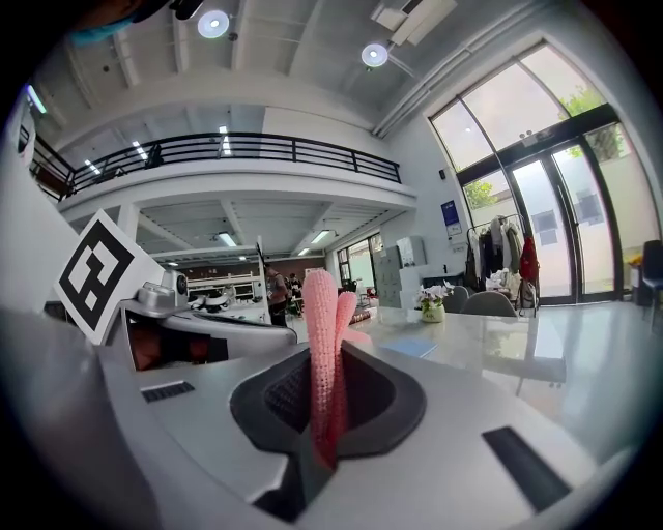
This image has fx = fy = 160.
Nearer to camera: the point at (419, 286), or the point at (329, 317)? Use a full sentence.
When the point at (419, 286) and the point at (329, 317) are compared by distance to the camera, the closer is the point at (329, 317).

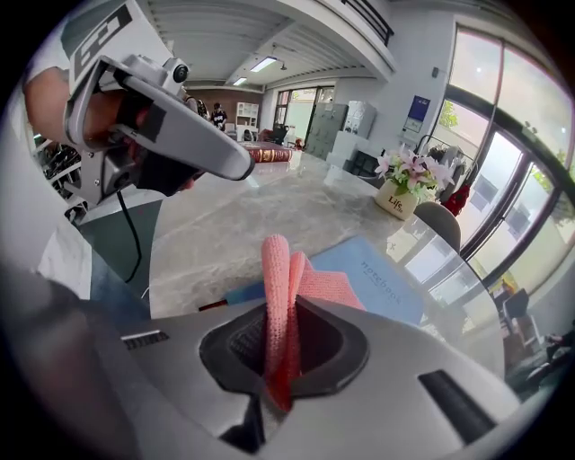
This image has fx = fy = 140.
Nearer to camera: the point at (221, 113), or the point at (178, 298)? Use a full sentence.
When the point at (221, 113) and the point at (178, 298) are compared by distance to the camera, the closer is the point at (178, 298).

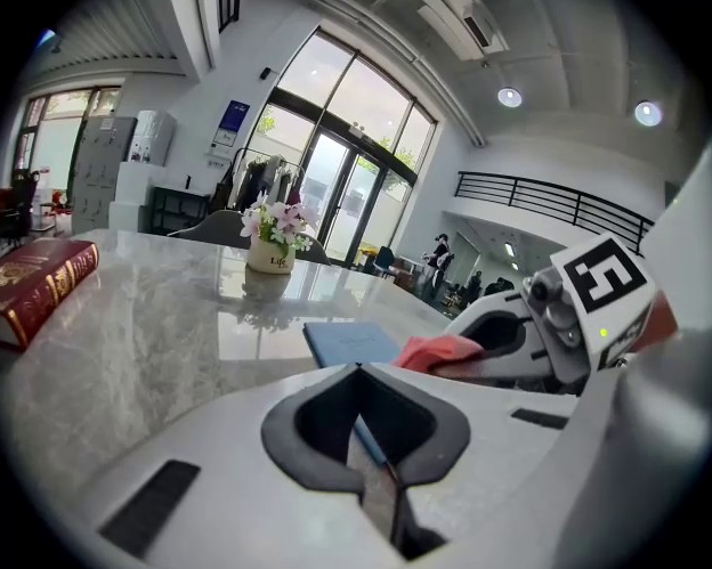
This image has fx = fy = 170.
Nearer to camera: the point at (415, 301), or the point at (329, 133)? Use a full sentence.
When the point at (415, 301) and the point at (329, 133) are compared by distance to the camera, the closer is the point at (415, 301).

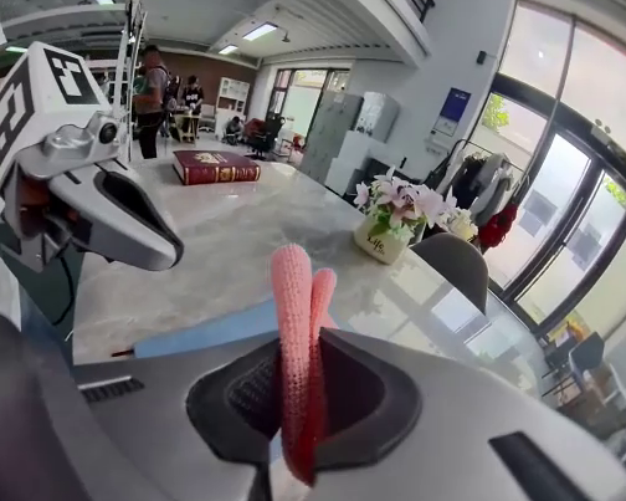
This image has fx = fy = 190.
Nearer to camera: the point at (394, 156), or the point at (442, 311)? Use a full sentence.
When the point at (394, 156) and the point at (442, 311) are compared by distance to the camera, the closer is the point at (442, 311).

